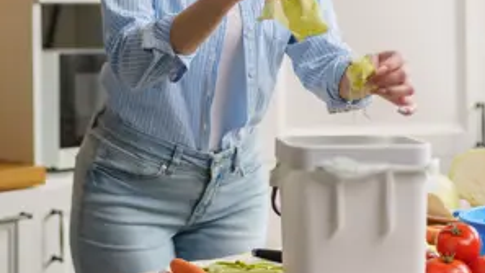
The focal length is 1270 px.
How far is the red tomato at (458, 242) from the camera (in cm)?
148.6
